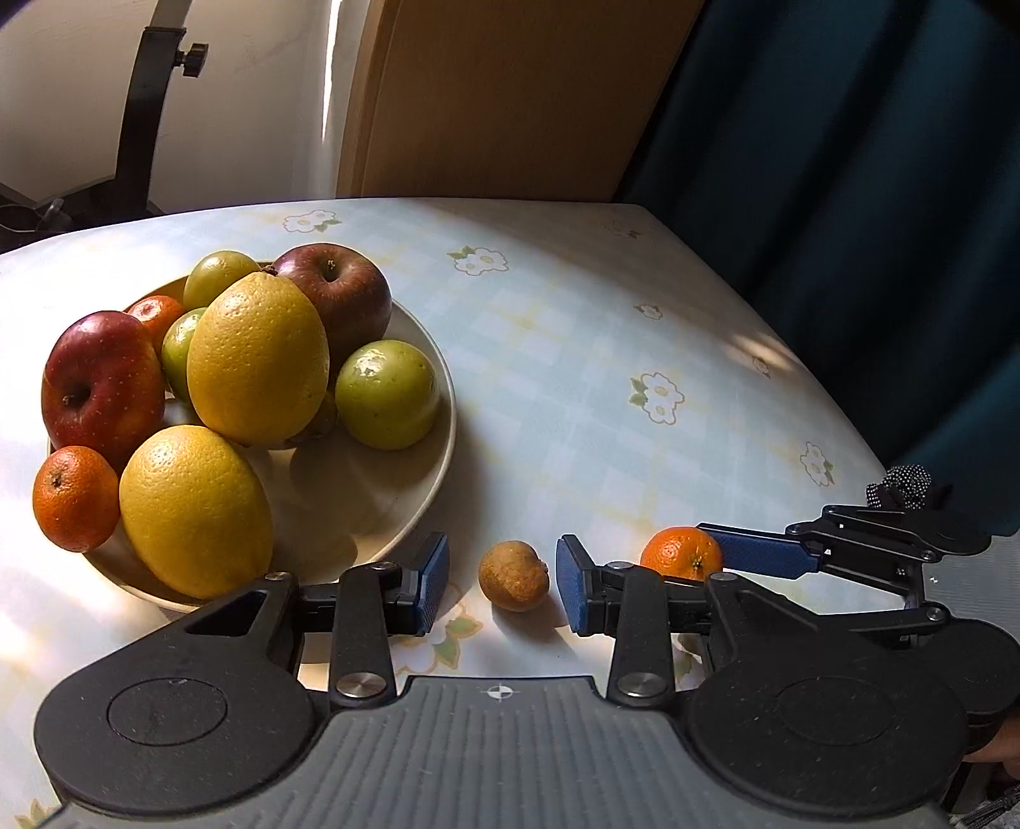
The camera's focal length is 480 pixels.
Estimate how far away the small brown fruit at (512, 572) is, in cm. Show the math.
Actual size ≈ 2.8 cm
Endpoints: (507, 541), (519, 612)
Apparent size = √((519 - 507)² + (612 - 541)²) = 72 px
Distance from the camera = focal length × actual size / apparent size = 480 × 2.8 / 72 = 18.7 cm
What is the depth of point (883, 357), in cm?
37.6
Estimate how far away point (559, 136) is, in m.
0.42
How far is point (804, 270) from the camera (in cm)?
42.2
